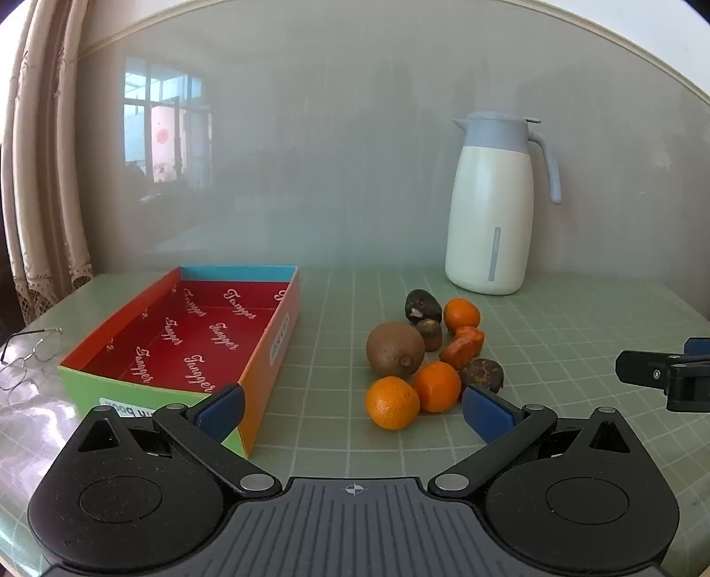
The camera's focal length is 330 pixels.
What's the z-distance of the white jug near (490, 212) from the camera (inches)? ~16.8 inches
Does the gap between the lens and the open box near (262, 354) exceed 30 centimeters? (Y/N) N
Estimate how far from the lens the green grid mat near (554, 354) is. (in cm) ~32.9 centimeters
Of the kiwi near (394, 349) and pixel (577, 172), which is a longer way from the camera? pixel (577, 172)
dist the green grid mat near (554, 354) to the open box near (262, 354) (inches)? ~12.3 inches
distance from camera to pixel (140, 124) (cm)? ~49.8 centimeters
